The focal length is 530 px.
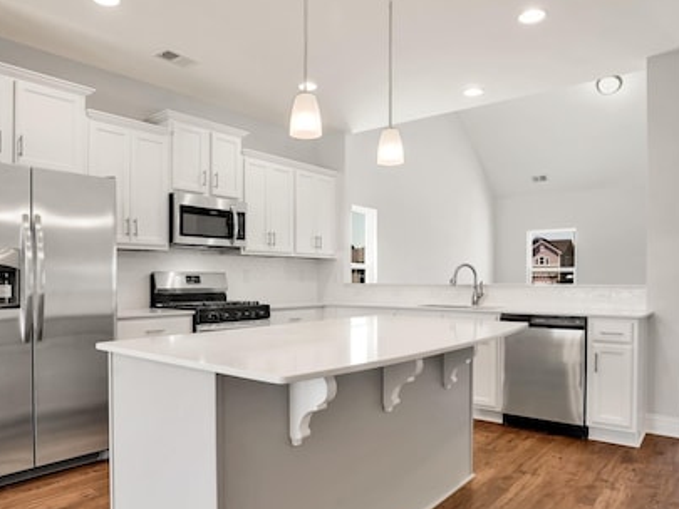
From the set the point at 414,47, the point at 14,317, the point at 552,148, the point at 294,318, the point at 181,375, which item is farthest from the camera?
the point at 552,148

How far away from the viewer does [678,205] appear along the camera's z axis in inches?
155

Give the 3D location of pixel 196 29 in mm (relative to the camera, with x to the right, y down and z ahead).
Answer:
(-940, -1475, 3468)

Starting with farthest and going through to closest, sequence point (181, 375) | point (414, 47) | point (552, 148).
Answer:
1. point (552, 148)
2. point (414, 47)
3. point (181, 375)

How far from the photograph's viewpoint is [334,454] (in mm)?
2051

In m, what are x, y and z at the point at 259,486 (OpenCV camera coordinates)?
(-0.27, 0.76, 1.72)

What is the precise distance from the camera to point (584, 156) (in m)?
8.60

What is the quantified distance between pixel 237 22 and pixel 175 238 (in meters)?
1.70

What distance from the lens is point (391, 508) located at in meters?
2.37

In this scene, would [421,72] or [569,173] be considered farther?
[569,173]

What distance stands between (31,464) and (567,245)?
8774 millimetres

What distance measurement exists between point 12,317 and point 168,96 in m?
2.50

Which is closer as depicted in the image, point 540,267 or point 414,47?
point 414,47

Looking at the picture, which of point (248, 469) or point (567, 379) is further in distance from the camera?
point (567, 379)

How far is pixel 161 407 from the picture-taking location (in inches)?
69.2

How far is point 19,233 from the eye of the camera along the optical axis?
2.87 m

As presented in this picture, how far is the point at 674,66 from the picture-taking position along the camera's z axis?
13.0 ft

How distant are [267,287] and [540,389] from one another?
2.71m

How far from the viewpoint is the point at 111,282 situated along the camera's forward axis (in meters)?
3.26

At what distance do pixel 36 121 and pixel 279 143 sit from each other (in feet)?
9.10

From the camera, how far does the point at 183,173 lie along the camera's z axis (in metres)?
4.29

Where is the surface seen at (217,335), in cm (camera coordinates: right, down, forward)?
(-52, 34, 220)

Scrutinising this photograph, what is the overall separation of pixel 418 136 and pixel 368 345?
6.19 m
